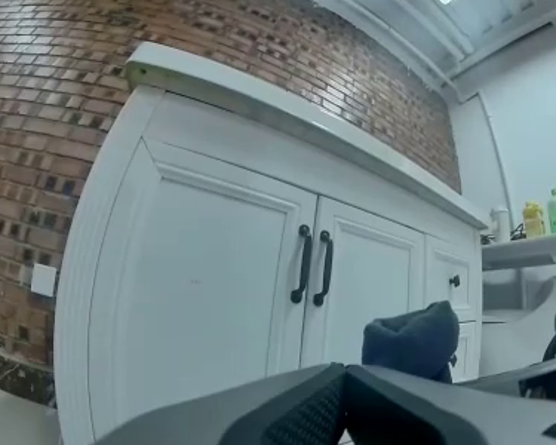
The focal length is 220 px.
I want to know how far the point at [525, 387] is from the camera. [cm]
about 4.6 cm
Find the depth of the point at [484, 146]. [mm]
about 1332 mm
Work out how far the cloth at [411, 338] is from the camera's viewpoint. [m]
about 0.105 m
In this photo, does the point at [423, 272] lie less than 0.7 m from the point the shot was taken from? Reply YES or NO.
YES
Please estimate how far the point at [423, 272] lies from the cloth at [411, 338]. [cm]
about 42.8 cm
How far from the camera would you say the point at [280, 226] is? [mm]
about 368 mm
